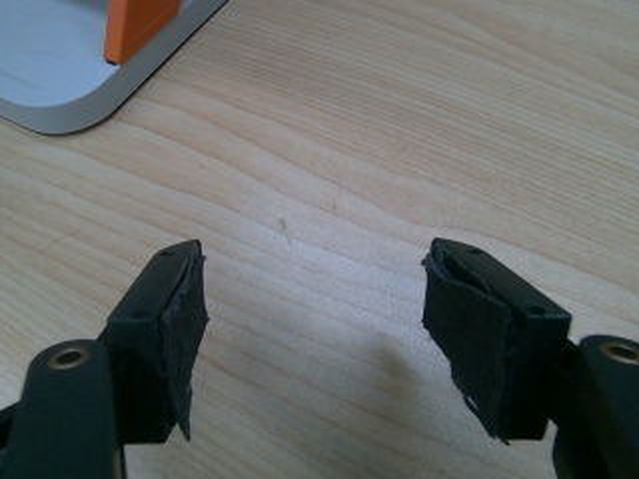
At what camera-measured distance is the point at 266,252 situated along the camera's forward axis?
0.132 m

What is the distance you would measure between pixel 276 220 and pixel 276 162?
0.078 feet

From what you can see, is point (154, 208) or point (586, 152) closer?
point (154, 208)

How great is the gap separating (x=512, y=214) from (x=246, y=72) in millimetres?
111

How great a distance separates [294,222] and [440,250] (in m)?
0.055

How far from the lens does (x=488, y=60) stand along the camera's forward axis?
0.607ft

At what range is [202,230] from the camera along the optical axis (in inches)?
5.26

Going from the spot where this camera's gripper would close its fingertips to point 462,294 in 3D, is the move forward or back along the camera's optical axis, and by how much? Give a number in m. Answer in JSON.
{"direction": "back", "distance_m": 0.030}

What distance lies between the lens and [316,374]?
115 mm

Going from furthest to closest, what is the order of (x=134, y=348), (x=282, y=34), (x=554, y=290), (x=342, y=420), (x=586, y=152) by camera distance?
(x=282, y=34), (x=586, y=152), (x=554, y=290), (x=342, y=420), (x=134, y=348)

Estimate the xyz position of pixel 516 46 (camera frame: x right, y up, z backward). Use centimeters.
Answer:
(8.2, 8.1, -19.1)

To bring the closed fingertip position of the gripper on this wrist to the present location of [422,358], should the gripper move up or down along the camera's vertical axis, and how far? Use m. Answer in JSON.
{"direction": "down", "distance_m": 0.026}

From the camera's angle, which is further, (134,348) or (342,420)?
(342,420)

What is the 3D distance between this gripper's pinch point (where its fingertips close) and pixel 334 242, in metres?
0.024

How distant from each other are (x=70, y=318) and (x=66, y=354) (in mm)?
65

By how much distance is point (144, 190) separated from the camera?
0.139 meters

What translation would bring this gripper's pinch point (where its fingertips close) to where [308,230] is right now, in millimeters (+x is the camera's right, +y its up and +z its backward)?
(-2, 9, -24)

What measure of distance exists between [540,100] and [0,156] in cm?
20.0

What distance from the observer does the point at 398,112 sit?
0.166 metres

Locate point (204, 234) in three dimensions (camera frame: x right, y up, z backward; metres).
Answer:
(-0.036, 0.002, -0.133)

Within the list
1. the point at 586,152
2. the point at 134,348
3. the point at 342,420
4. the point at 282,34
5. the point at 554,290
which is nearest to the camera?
the point at 134,348

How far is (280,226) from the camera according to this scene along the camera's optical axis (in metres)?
0.137

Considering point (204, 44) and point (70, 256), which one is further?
point (204, 44)

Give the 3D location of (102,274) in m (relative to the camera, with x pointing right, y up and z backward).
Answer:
(-0.064, -0.010, -0.123)

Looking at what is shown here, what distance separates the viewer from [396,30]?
0.191 meters

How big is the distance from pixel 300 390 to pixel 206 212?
0.062m

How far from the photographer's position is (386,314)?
12.5 centimetres
